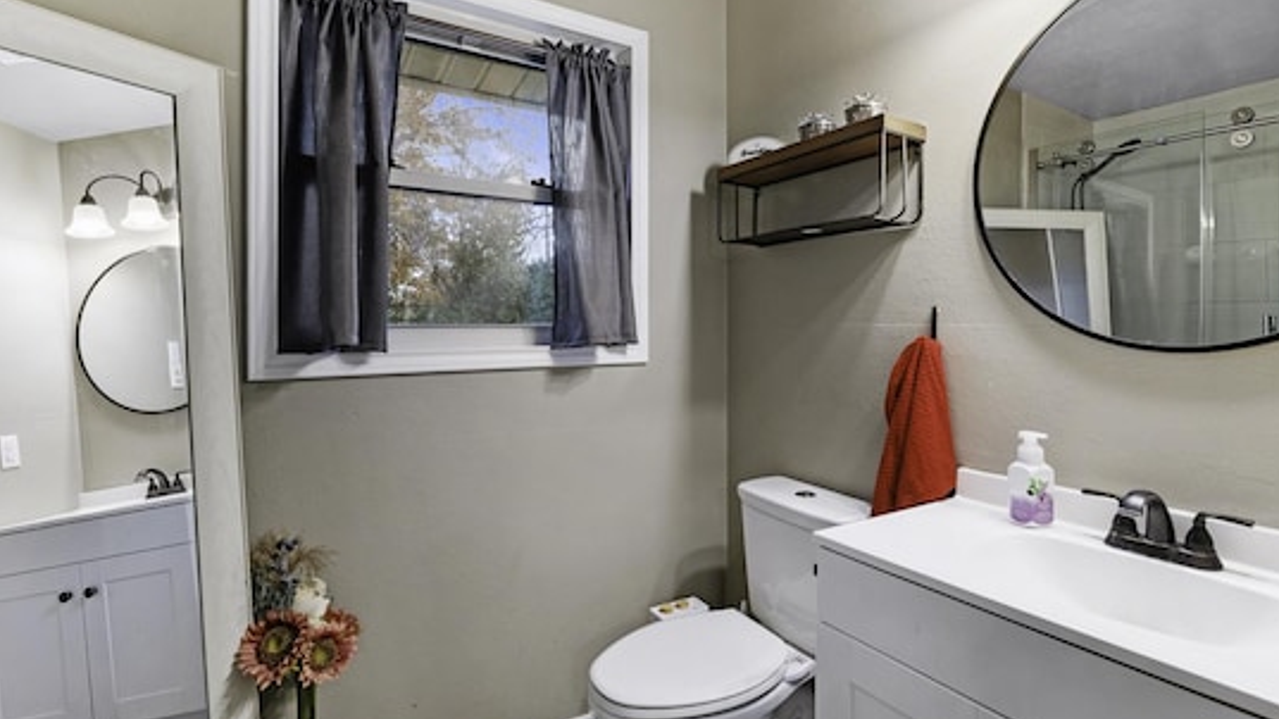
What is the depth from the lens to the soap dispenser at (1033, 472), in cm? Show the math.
Opposite edges: (1030, 430), (1030, 527)
Physical size across the line of sight ≈ 19.1 cm
Size in pixels = 527 - 430 = 97 px
Focal length ≈ 590 px
Distance from the camera = focal length · physical size / size in pixels = 590 · 19.1 / 97 = 116.2 cm
